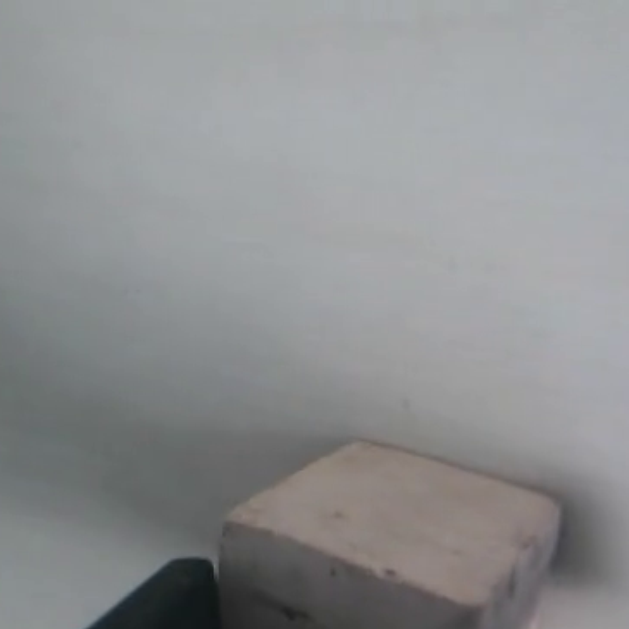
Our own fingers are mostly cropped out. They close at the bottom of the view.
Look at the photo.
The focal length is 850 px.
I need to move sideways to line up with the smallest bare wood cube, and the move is 0.9 cm left.
